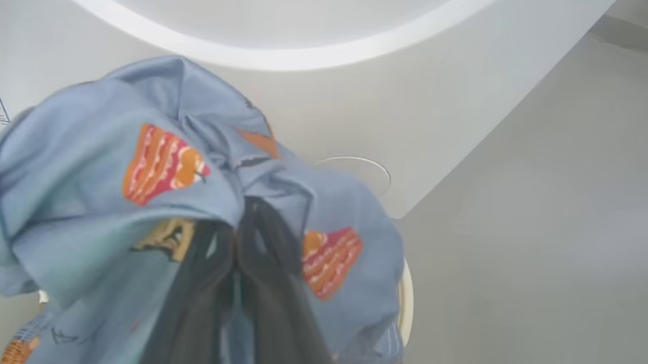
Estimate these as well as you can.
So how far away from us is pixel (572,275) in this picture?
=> 63.8 cm
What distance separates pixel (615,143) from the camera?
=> 87.9 cm
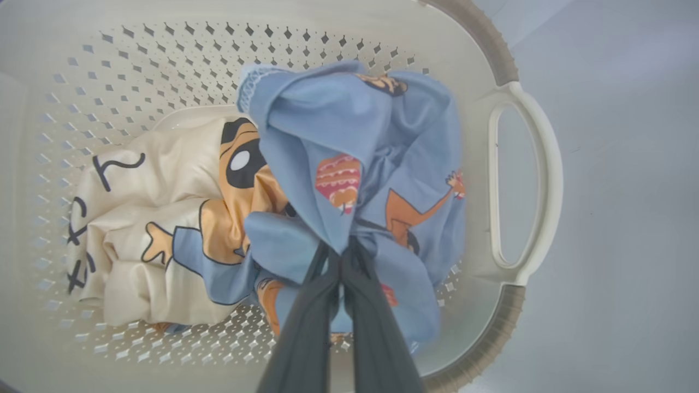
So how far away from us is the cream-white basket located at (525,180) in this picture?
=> 28.0 cm
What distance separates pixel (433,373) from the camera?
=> 12.9 cm
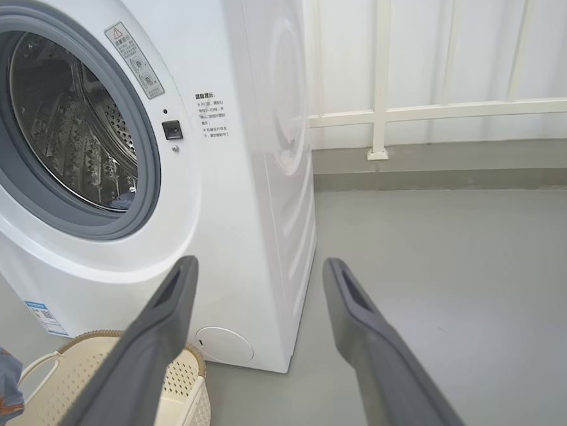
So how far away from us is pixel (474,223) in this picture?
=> 87.0 cm
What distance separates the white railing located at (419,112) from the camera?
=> 101.7 cm
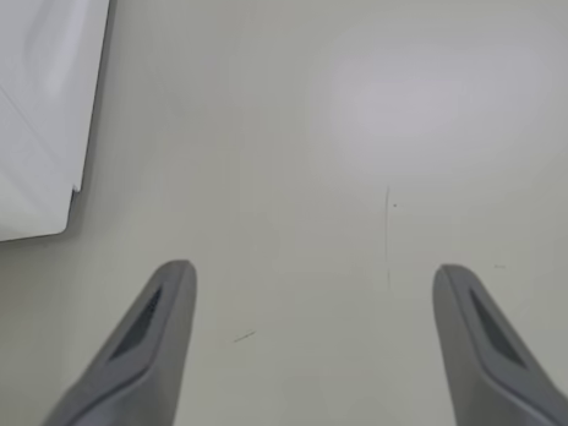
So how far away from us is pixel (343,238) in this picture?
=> 41.2 cm
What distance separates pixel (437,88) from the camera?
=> 46.3 cm
